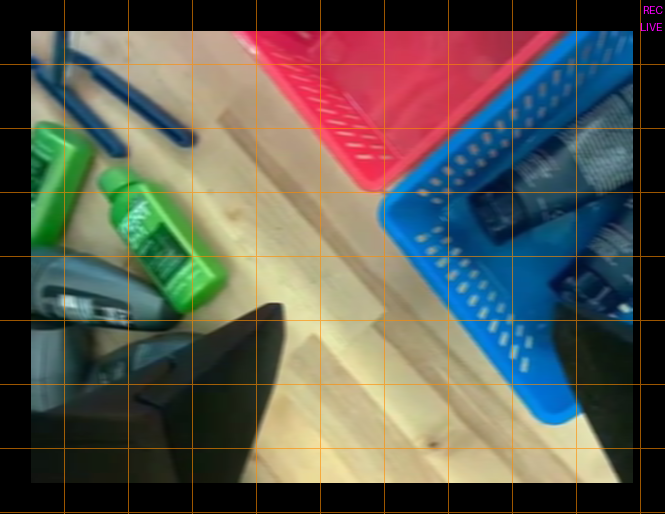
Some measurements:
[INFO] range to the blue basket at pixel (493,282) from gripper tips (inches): 4.4
